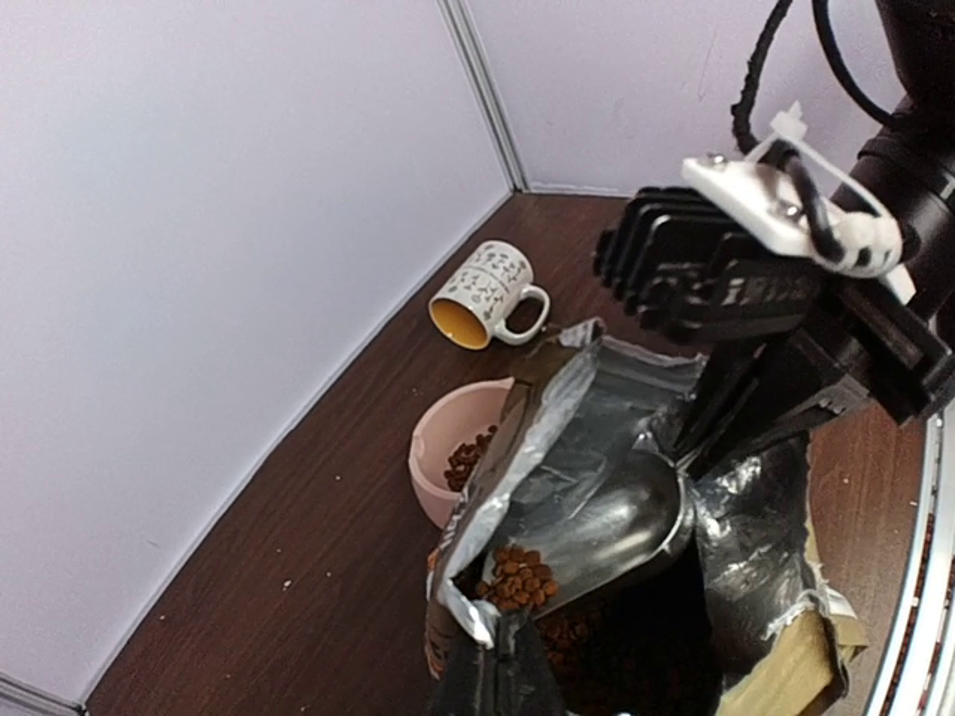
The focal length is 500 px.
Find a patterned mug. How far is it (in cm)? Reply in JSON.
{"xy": [472, 306], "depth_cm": 57.2}
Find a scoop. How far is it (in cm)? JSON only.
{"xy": [591, 545], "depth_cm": 21.7}
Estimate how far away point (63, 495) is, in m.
0.43
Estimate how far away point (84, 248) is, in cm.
41.6
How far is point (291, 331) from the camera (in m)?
0.66
